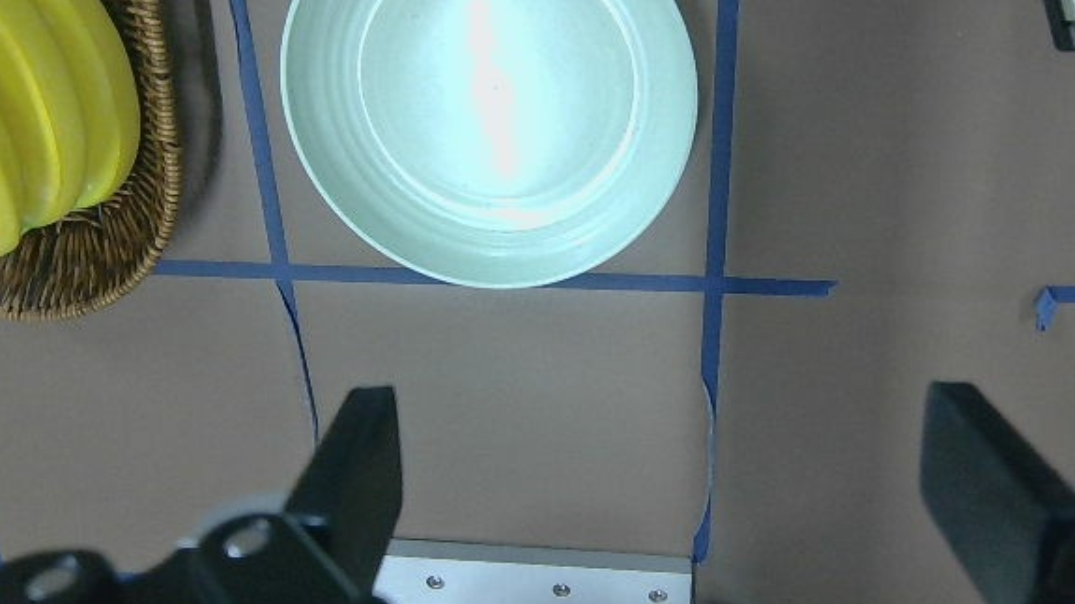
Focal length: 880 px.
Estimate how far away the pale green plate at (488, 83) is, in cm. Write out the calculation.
Real span ≈ 19.6 cm
Edge pixels: (281, 83), (698, 83)
Span in pixels = 698 − 281 = 417 px
Depth = focal length × real span ÷ span in pixels = 880 × 19.6 ÷ 417 = 41.4 cm
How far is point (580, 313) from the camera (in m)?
0.476
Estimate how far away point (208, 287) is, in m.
0.491
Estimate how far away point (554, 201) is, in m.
0.441
